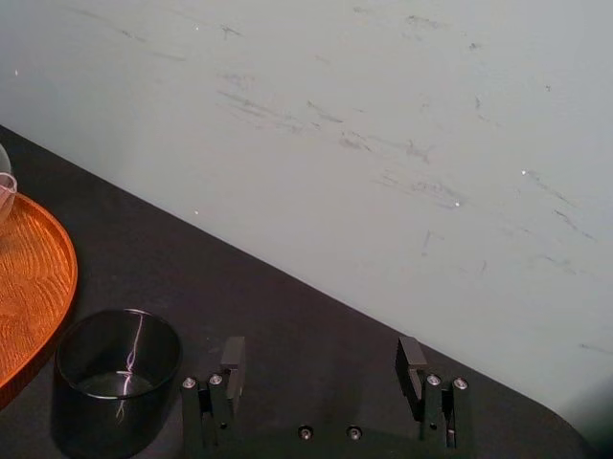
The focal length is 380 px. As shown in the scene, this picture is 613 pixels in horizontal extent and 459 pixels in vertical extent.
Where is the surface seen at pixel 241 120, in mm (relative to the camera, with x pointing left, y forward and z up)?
(68, 384, 117)

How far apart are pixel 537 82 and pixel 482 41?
0.05 meters

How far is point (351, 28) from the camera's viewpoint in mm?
318

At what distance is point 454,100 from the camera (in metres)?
0.31

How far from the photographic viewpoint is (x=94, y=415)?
19.1 cm

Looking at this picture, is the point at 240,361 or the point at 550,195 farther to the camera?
the point at 550,195

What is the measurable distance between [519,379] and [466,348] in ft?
0.19

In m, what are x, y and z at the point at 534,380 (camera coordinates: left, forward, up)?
(-0.224, 0.369, -0.143)

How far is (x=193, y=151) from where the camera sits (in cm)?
42.0

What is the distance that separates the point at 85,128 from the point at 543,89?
0.49 meters

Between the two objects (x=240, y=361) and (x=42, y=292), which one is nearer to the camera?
(x=240, y=361)

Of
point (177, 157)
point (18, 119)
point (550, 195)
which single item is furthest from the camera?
point (18, 119)

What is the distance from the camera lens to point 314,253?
40.9cm

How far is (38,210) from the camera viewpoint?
1.169 feet

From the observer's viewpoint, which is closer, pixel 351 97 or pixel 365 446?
pixel 365 446

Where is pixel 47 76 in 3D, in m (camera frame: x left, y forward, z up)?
(0.317, 0.454, 0.194)

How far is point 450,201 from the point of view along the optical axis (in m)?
0.34

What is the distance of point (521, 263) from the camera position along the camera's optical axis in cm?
33.6

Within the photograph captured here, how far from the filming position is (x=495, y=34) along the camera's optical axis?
0.29 meters

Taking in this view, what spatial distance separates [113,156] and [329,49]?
299 mm

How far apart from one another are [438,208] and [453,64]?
0.12 metres

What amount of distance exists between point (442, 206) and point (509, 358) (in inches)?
6.69

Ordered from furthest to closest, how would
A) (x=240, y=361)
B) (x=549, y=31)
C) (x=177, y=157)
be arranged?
(x=177, y=157)
(x=549, y=31)
(x=240, y=361)
